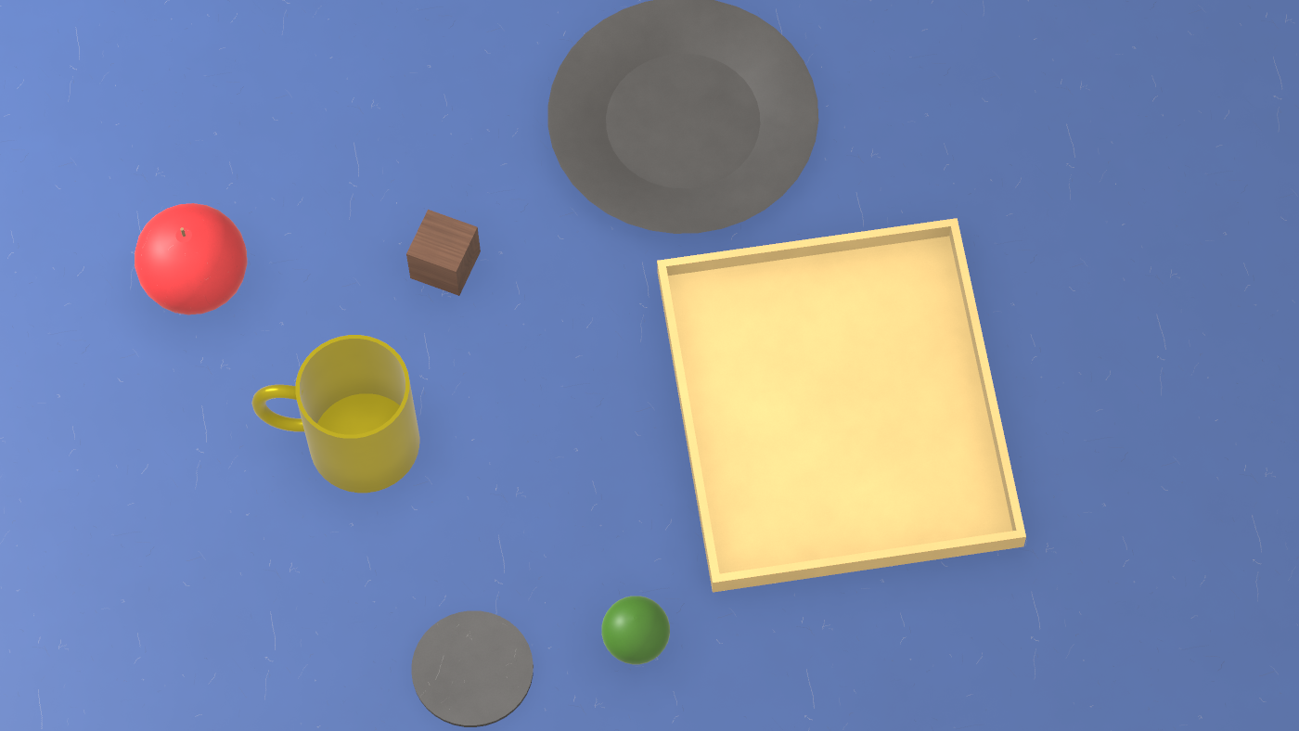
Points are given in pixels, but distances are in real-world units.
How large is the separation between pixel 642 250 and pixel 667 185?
0.058 m

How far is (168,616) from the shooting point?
243.8 cm

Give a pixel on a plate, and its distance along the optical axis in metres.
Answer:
[683,115], 2.606 metres

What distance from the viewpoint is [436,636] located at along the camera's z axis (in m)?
2.425

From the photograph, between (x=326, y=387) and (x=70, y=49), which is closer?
(x=326, y=387)

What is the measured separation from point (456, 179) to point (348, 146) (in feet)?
0.297

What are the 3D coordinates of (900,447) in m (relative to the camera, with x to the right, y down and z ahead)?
(0.187, 0.061, 2.485)

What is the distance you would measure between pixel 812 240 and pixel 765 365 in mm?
104

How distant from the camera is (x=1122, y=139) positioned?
2.598 metres

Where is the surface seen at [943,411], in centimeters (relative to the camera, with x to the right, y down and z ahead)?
(21.9, 3.4, 249.7)

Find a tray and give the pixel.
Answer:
[838, 405]

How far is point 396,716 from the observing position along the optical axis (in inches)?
94.62

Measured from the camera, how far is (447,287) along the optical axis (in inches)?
100.00

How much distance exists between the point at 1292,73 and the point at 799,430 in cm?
49.8

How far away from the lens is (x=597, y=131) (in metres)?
2.598

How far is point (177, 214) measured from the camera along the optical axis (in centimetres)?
249.5

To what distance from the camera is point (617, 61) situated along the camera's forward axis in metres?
2.622

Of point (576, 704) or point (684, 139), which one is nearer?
point (576, 704)
